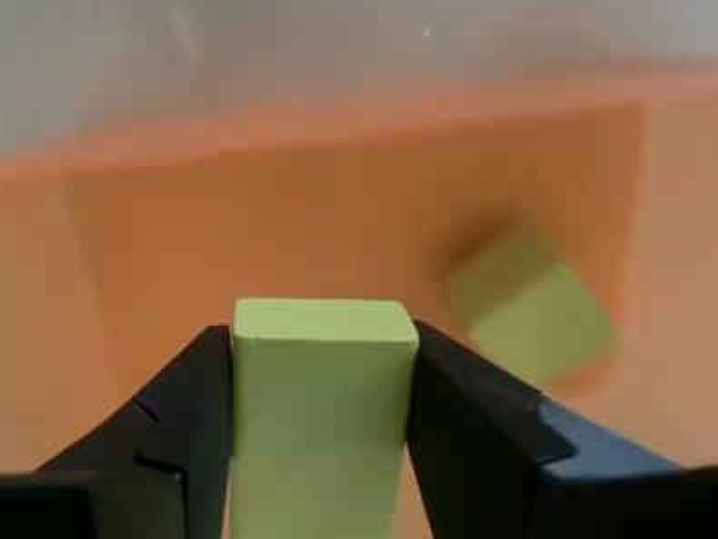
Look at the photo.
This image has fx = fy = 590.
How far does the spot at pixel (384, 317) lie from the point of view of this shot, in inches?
Estimated at 3.9 in.
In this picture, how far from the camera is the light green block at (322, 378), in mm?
The depth is 94 mm.
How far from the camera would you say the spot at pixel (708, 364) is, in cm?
About 21.6 cm from the camera.
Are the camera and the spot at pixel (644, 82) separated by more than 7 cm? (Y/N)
Y
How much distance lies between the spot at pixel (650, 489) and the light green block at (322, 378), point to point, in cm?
Approximately 5.3 cm.
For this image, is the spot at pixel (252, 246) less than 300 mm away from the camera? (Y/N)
Y
